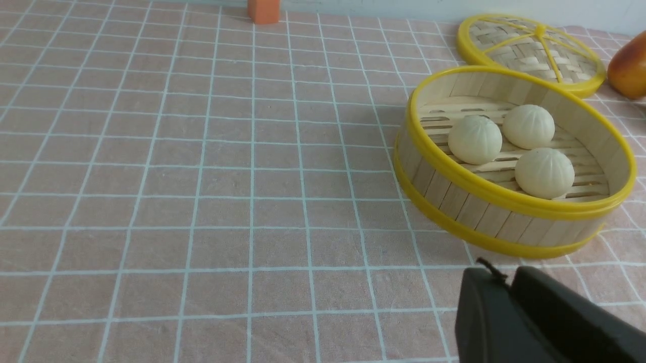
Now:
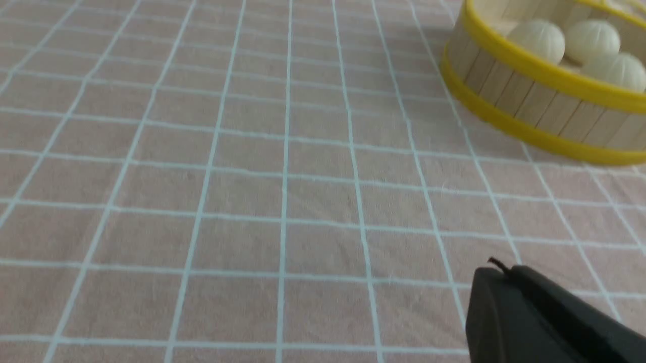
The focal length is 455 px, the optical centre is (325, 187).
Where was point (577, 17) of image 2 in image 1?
[519, 92]
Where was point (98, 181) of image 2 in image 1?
[84, 348]
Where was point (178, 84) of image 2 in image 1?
[150, 221]
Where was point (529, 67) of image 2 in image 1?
[464, 183]
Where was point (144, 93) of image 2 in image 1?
[119, 236]
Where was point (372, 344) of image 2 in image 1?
out of view
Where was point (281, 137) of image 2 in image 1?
[246, 269]
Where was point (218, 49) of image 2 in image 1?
[185, 170]
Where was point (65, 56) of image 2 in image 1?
[45, 202]
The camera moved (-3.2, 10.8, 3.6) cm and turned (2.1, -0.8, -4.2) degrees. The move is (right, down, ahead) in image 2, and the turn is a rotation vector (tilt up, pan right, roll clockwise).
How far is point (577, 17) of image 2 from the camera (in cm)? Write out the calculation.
Match in image 1: (519, 92)
Lens distortion: small
Without the rotation = (519, 92) rotated by (-2.1, 0.8, 4.2) degrees = (531, 123)
Parallax in y = 123 - 17 = 106 px
Pixels from centre = 123 - 187 = -64 px
Depth = (focal length · move down - pixels from centre · move ahead) / parallax = (455 · 10.8 - (-64) · 3.6) / 106 = (4914 - (-230.4)) / 106 = 5144.4 / 106 = 48.5 cm
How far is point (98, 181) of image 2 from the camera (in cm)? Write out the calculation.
Match in image 1: (84, 348)
Lens distortion: small
Without the rotation = (84, 348) rotated by (-2.1, 0.8, 4.2) degrees = (77, 348)
Parallax in y = 348 - 181 = 167 px
Pixels from centre = 348 - 187 = 161 px
Depth = (focal length · move down - pixels from centre · move ahead) / parallax = (455 · 10.8 - 161 · 3.6) / 167 = (4914 - 579.6) / 167 = 4334.4 / 167 = 26.0 cm
